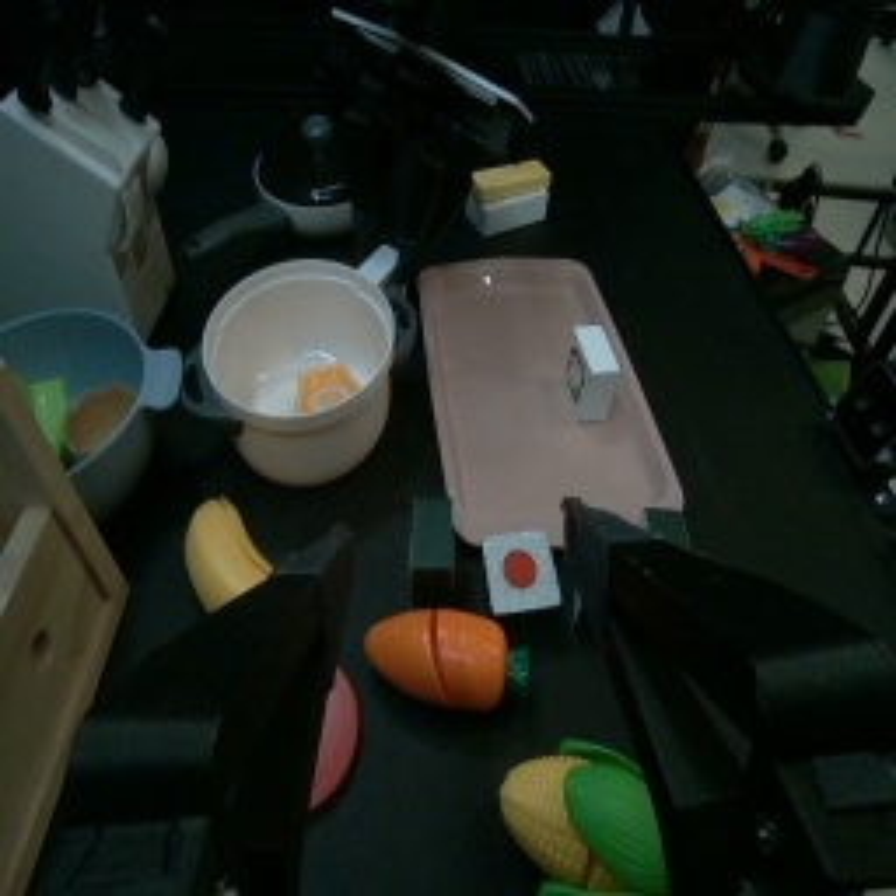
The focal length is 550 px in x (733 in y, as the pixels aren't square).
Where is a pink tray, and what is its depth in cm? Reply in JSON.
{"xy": [495, 330], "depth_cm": 49.1}
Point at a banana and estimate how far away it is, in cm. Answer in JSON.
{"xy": [222, 558], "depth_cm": 32.1}
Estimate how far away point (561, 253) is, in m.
0.56
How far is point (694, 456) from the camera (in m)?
0.42
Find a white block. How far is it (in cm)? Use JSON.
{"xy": [593, 369], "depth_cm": 41.1}
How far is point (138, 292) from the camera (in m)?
0.44
